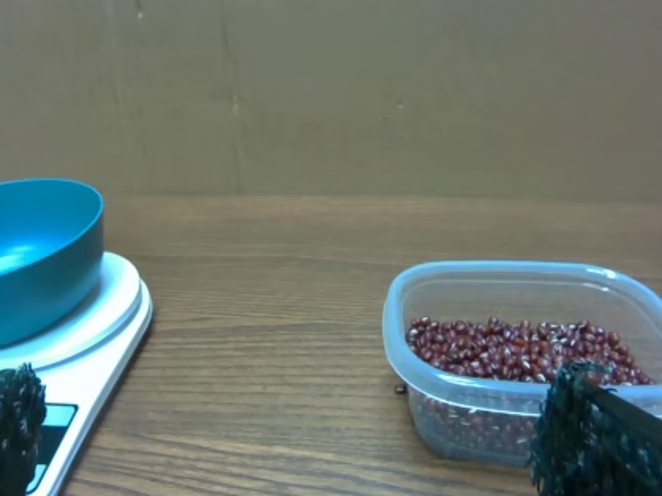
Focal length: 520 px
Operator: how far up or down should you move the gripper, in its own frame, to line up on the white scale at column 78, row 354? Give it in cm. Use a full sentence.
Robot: The gripper's vertical error to the white scale at column 78, row 354, expressed in its own frame, is 16.3 centimeters down.
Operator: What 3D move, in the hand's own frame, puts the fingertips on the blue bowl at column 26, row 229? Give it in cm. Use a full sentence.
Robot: Measured from the fingertips in gripper coordinates, the blue bowl at column 26, row 229 lies 23.5 centimeters left, 12.7 centimeters down and 31.8 centimeters forward.
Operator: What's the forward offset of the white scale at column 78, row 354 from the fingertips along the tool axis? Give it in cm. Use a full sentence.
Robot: The along-axis distance from the fingertips to the white scale works out to 20.2 centimeters.
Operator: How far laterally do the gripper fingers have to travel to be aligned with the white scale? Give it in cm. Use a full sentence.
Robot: In the left-right direction, the white scale is displaced from the claw by 15.0 centimeters left.
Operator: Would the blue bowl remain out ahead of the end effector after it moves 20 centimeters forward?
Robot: Yes
